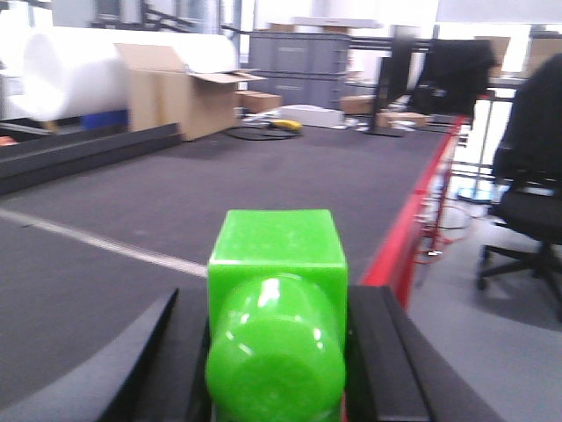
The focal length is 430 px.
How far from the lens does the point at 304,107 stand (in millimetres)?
2386

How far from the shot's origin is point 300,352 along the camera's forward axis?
0.083 meters

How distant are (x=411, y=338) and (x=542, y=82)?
9.056 feet

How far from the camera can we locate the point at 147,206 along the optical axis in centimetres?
102.3

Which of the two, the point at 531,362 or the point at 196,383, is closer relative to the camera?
the point at 196,383

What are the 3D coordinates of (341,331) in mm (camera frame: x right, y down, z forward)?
(15, 31, 95)

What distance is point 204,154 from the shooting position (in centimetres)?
153.8

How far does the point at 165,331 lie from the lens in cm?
9.8

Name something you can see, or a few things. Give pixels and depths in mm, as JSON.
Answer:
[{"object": "cardboard box", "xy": [176, 98], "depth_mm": 1661}, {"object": "glossy green cube", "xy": [277, 251], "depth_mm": 101}]

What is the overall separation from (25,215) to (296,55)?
198.3 cm

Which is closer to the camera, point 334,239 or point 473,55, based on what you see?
point 334,239

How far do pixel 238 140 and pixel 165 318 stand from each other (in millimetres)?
1702

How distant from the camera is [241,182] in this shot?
1232mm

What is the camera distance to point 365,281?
70.9 cm

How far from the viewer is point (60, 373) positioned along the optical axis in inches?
18.82

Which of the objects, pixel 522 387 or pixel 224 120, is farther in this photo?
pixel 224 120

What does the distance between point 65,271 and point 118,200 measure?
34.4cm

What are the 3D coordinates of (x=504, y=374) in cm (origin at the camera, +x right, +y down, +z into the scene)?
(87.5, 68.7, 163.5)
